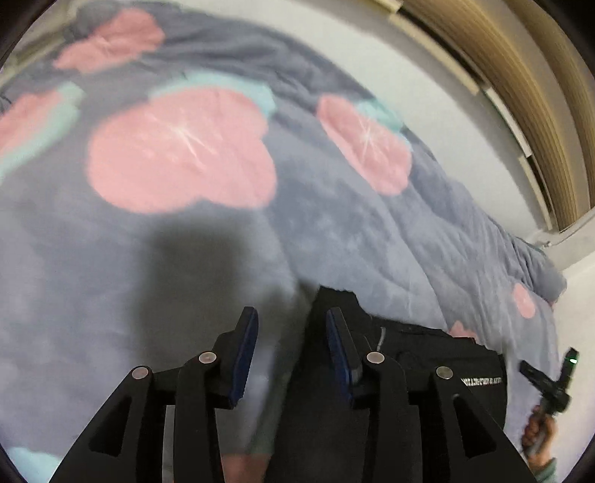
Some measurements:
[request] Point to the blanket, then give the depth in millimeters.
[reply] x=110, y=267, 167 millimeters
[request] So how far away from us is the spot at pixel x=121, y=171 in this picture?
[reply] The spot at pixel x=121, y=171 sits about 203 millimeters away.
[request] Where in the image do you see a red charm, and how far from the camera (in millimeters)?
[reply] I can't answer that: there isn't a red charm in the photo.
[request] how far is it the spot at pixel x=429, y=92 to the spot at pixel x=424, y=127
[reply] roughly 108 millimeters
